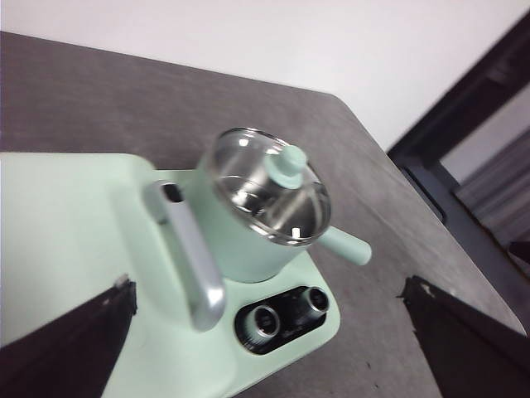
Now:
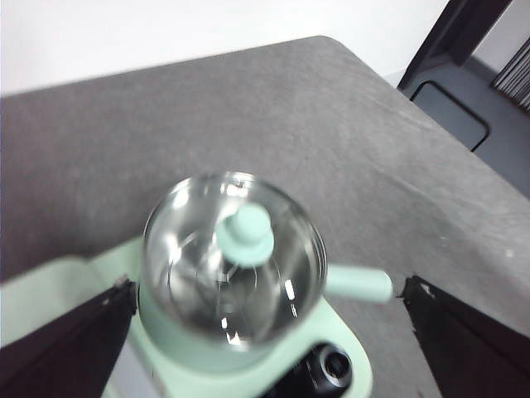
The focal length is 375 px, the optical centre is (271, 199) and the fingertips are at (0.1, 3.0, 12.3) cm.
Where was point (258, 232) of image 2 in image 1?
[297, 165]
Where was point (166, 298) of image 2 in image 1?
[222, 189]
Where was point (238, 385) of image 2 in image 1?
[241, 289]
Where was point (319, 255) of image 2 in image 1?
[324, 207]
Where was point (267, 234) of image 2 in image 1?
[301, 169]
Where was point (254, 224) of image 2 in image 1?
[296, 159]
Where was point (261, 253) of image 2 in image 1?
[293, 182]
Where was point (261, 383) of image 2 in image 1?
[258, 295]
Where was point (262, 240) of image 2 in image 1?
[297, 173]
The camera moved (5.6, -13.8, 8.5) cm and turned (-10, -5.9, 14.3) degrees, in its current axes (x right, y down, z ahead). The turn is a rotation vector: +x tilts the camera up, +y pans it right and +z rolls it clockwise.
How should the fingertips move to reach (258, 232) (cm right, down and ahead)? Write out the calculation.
Match in image 1: (297, 165)
Lens distortion: small
Corrected for the turn = (297, 165) rotated by (10, 5.9, -14.3) degrees = (319, 86)
Parallax in y = 86 − 232 = -146 px
Pixels from centre = 86 − 199 = -113 px
Depth = (focal length × move down − pixels from centre × move ahead) ÷ parallax = (375 × (-13.8) − (-113) × 8.5) ÷ (-146) = (-5175 − (-960.5)) ÷ (-146) = -4214.5 ÷ (-146) = 28.9 cm
Right of the camera = (x − centre x) × depth ÷ focal length = (258 − 271) × 28.9 ÷ 375 = -1.0 cm
Down from the camera = (y − centre y) × depth ÷ focal length = (232 − 199) × 28.9 ÷ 375 = 2.5 cm
From the fingertips = (right, down, depth) − fingertips = (-1.0, 2.5, 28.9) − (0.1, 3.0, 12.3) = (-1.1, -0.5, 16.6) cm
Between the fingers? no
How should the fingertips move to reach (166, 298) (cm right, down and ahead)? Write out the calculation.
Match in image 1: (222, 189)
Lens distortion: small
Corrected for the turn = (222, 189) rotated by (10, 5.9, -14.3) degrees = (251, 131)
Parallax in y = 131 − 298 = -167 px
Pixels from centre = 131 − 199 = -68 px
Depth = (focal length × move down − pixels from centre × move ahead) ÷ parallax = (375 × (-13.8) − (-68) × 8.5) ÷ (-167) = (-5175 − (-578)) ÷ (-167) = -4597 ÷ (-167) = 27.5 cm
Right of the camera = (x − centre x) × depth ÷ focal length = (166 − 271) × 27.5 ÷ 375 = -7.7 cm
Down from the camera = (y − centre y) × depth ÷ focal length = (298 − 199) × 27.5 ÷ 375 = 7.3 cm
From the fingertips = (right, down, depth) − fingertips = (-7.7, 7.3, 27.5) − (0.1, 3.0, 12.3) = (-7.8, 4.3, 15.2) cm
Between the fingers? no
